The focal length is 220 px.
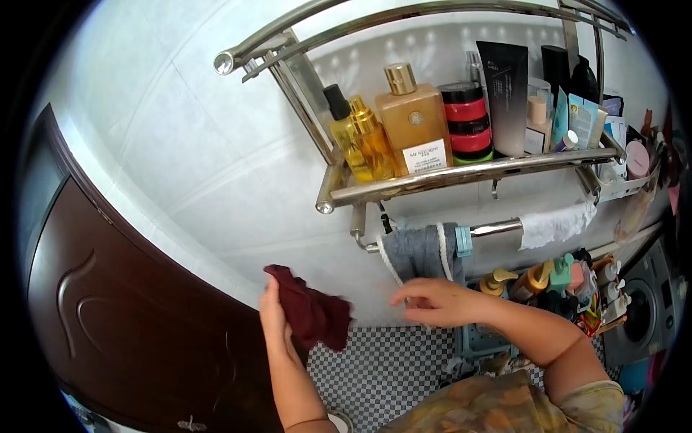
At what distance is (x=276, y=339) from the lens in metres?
0.311

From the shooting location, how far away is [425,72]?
0.839 ft

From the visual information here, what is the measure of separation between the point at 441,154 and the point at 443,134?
0.090ft

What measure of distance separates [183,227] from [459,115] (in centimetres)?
95.4

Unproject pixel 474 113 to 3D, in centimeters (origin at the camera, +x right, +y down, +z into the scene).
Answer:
(13.2, -12.5, 20.2)

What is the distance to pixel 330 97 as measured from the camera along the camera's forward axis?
23.9 centimetres

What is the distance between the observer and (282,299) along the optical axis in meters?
0.345

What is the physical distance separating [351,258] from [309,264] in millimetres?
155

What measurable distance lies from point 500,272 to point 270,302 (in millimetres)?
452

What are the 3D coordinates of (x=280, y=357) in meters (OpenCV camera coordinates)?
(-0.128, 0.220, 0.304)

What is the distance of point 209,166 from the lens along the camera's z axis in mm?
433

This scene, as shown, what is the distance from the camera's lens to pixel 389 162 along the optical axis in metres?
0.265

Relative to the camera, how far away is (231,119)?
1.096 ft

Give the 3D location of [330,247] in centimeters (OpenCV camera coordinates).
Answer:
(-8.5, 6.9, 68.0)

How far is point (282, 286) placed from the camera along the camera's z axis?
349mm

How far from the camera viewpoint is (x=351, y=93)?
0.296 meters

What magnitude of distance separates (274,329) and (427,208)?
39.0 centimetres

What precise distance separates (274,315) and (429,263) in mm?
269
